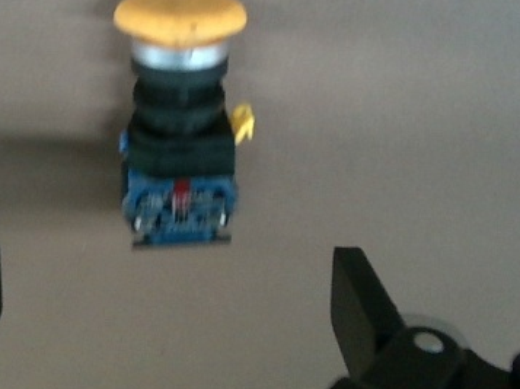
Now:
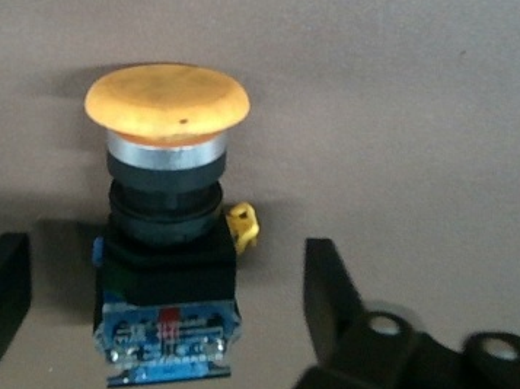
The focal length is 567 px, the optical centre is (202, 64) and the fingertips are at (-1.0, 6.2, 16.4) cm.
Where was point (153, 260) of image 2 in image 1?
[168, 144]
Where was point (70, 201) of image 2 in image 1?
[100, 105]
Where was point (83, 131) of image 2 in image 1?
[113, 46]
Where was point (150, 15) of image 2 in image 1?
out of view
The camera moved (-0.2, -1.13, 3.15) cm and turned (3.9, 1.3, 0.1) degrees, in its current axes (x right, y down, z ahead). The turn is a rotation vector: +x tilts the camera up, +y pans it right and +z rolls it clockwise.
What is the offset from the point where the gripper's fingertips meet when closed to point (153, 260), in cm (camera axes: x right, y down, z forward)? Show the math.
Same point in image 1: (168, 144)
Lens distortion: small
Corrected for the turn = (168, 144) rotated by (-3.9, -1.3, -0.1) degrees = (155, 184)
Disparity in y = 184 - 260 = -76 px
Pixels from centre = 184 - 64 = 120 px
Depth = (focal length · move down - pixels from centre · move ahead) / disparity = (567 · (-1.13) - 120 · 3.15) / (-76) = (-640.71 - 378) / (-76) = -1018.71 / (-76) = 13.4 cm
Right of the camera = (x - centre x) · depth / focal length = (153 - 202) · 13.4 / 567 = -1.2 cm
Down from the camera = (y - centre y) · depth / focal length = (260 - 64) · 13.4 / 567 = 4.6 cm
From the fingertips = (right, down, depth) - fingertips = (-1.2, 4.6, 13.4) - (-1.0, 6.2, 16.4) = (-0.2, -1.6, -3.0) cm
If I closed now, would that point be between the fingertips? no
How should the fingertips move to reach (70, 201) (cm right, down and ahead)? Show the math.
Same point in image 1: (100, 105)
Lens distortion: small
Corrected for the turn = (100, 105) rotated by (-3.9, -1.3, -0.1) degrees = (86, 145)
Disparity in y = 145 - 201 = -56 px
Pixels from centre = 145 - 64 = 81 px
Depth = (focal length · move down - pixels from centre · move ahead) / disparity = (567 · (-1.13) - 81 · 3.15) / (-56) = (-640.71 - 255.15) / (-56) = -895.86 / (-56) = 16.0 cm
Right of the camera = (x - centre x) · depth / focal length = (70 - 202) · 16.0 / 567 = -3.7 cm
Down from the camera = (y - centre y) · depth / focal length = (201 - 64) · 16.0 / 567 = 3.9 cm
From the fingertips = (right, down, depth) - fingertips = (-3.7, 3.9, 16.0) - (-1.0, 6.2, 16.4) = (-2.7, -2.3, -0.4) cm
If I closed now, would that point be between the fingertips? no
